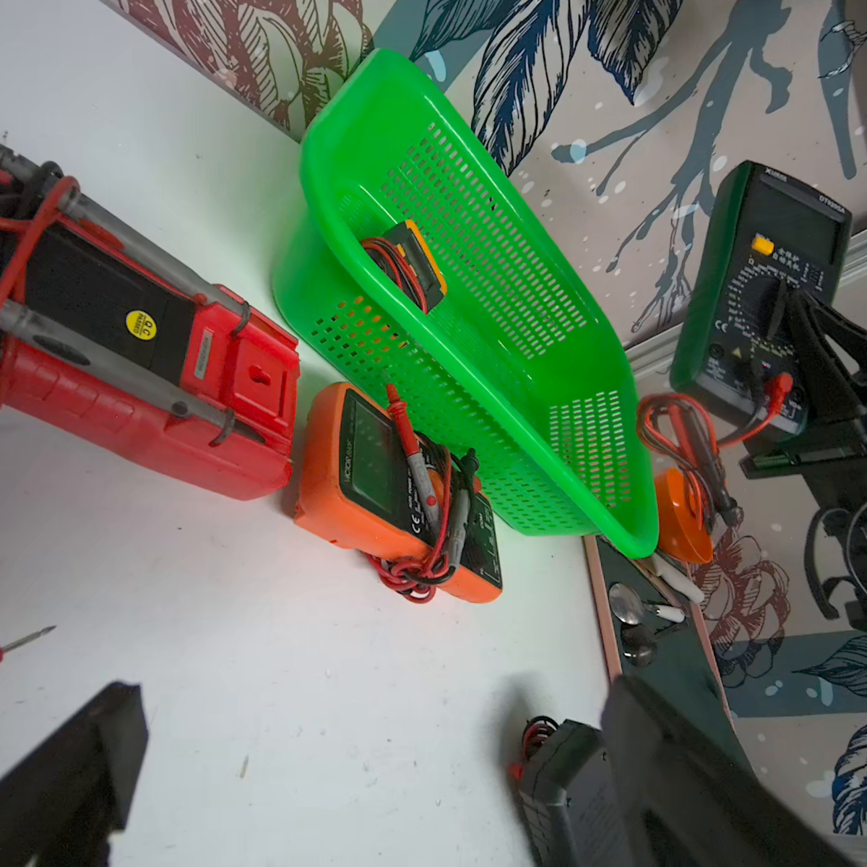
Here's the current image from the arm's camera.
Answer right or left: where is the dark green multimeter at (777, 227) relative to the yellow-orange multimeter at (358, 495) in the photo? right
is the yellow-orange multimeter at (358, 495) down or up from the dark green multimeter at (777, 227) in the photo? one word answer down
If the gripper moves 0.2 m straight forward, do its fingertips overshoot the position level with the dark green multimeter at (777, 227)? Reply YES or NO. NO
